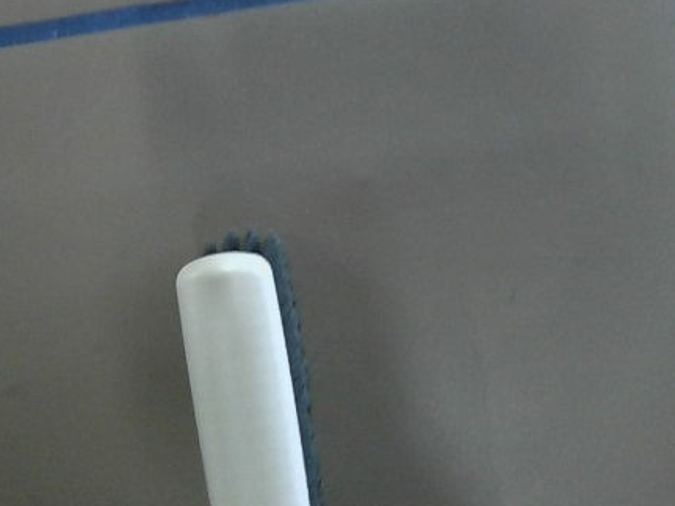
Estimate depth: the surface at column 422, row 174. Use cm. about 32.9 centimetres
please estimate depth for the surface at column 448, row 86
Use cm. about 32.4 centimetres
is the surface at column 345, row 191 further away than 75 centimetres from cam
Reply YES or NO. NO
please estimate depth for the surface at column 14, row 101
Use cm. about 34.1 centimetres
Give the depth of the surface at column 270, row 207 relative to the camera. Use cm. about 33.6 centimetres
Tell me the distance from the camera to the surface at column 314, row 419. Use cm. about 34.5 centimetres
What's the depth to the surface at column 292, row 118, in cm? about 33.1 centimetres
